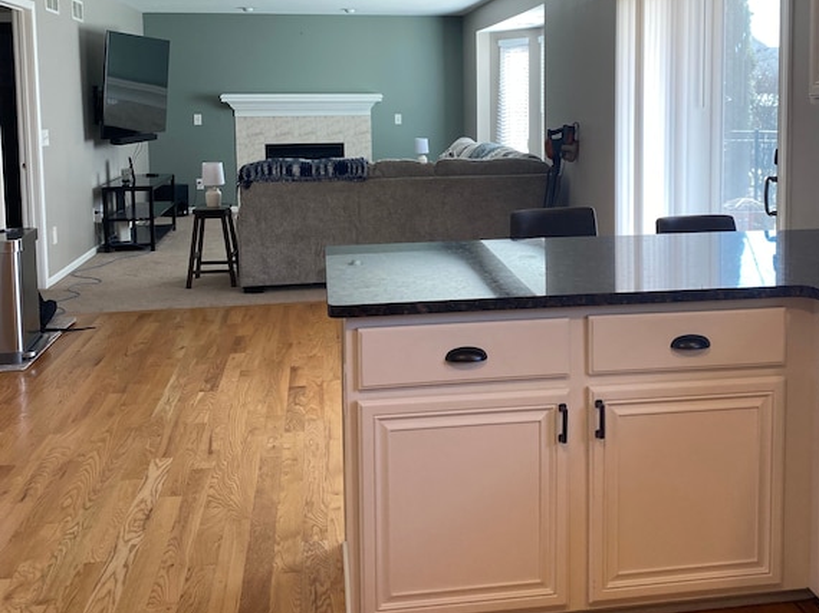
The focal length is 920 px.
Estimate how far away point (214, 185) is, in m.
6.82
